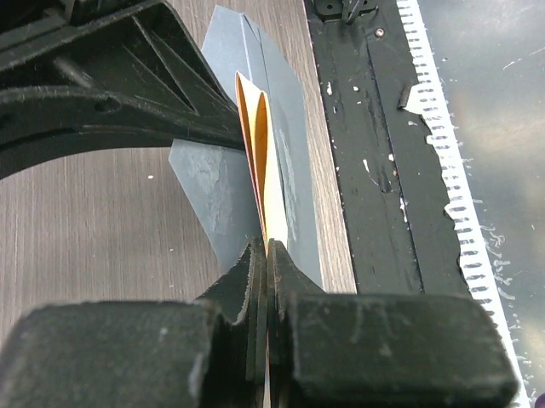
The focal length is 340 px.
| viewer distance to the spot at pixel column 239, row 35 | 198 millimetres. |
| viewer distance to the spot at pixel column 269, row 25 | 385 millimetres. |
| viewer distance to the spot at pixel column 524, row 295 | 304 millimetres. |
